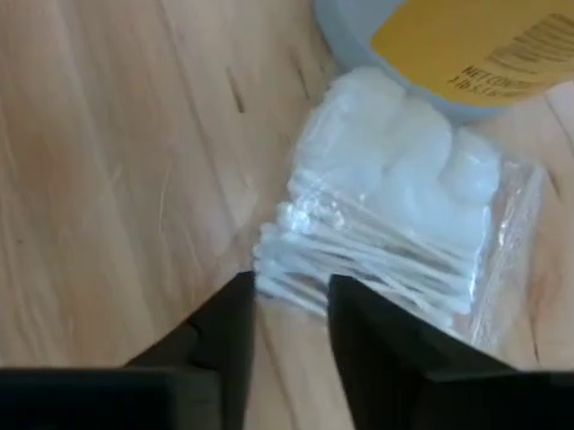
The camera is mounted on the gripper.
Question: How far from the camera would you say the point at column 563, row 90 is? Give it in inches.
Answer: ~7.6 inches

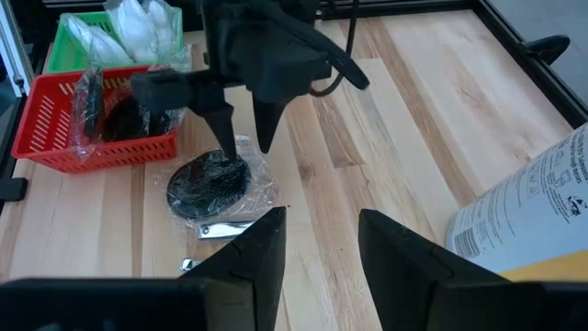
Question: How far from the camera would you say the red tray @ column 134, row 150 is? Give it in inches.
Answer: ~12.5 inches

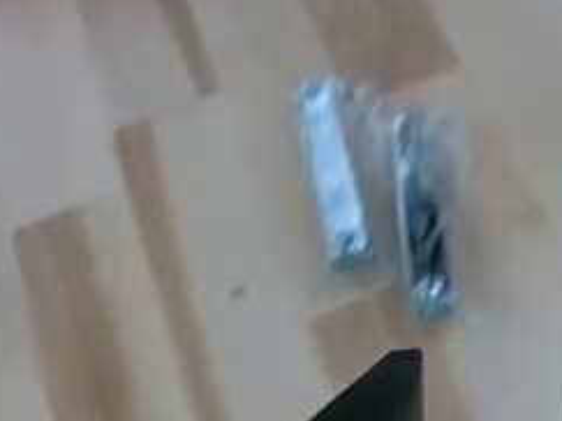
Question: How far from the camera would you say the point at column 193, row 91 is? Give it in inches.
Answer: ~12.0 inches

